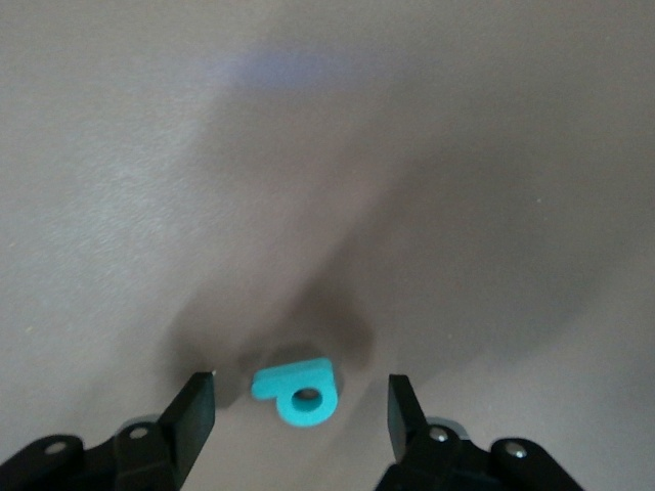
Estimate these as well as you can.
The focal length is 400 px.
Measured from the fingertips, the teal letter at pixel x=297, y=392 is 0.3 inches away.
